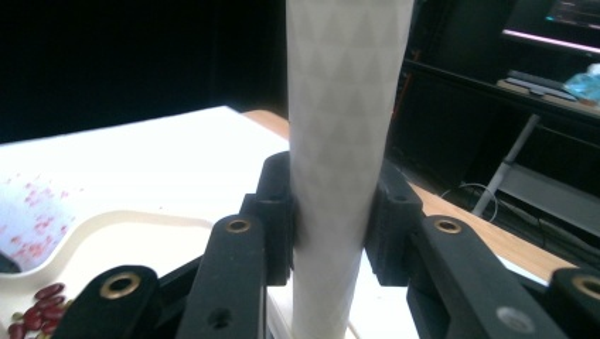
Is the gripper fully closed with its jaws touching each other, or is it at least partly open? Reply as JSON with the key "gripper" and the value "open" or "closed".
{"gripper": "open"}
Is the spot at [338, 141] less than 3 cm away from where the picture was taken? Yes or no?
No.
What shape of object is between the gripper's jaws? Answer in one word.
Cylinder
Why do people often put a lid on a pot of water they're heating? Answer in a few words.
So it boils faster
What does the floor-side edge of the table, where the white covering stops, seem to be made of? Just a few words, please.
Light-coloured wood
